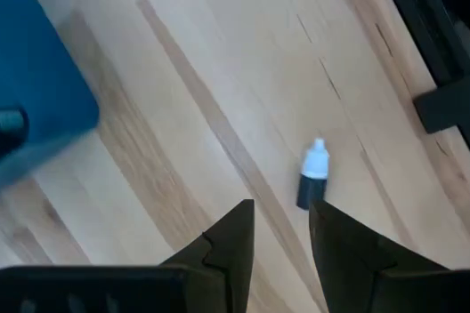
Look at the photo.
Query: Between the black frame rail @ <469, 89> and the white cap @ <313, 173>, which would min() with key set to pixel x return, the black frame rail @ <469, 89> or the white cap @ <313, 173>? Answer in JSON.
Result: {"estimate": "the white cap"}
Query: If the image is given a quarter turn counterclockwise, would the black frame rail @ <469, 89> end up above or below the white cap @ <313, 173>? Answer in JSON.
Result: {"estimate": "above"}
